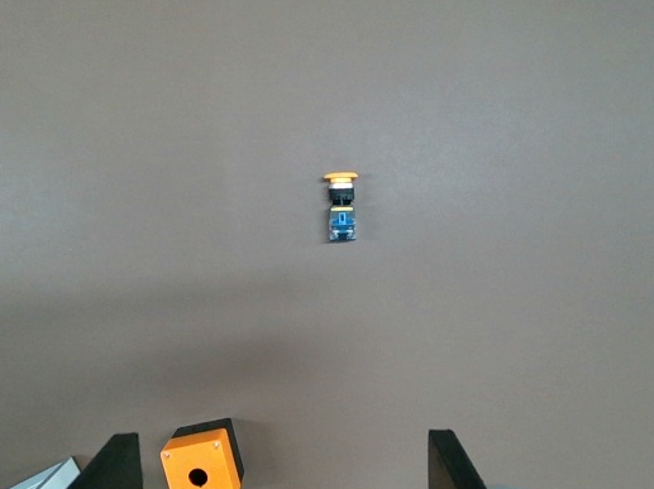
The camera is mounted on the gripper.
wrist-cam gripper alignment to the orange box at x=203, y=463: 11.5 cm to the left and 21.4 cm down.
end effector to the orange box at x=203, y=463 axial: 37.1 cm.
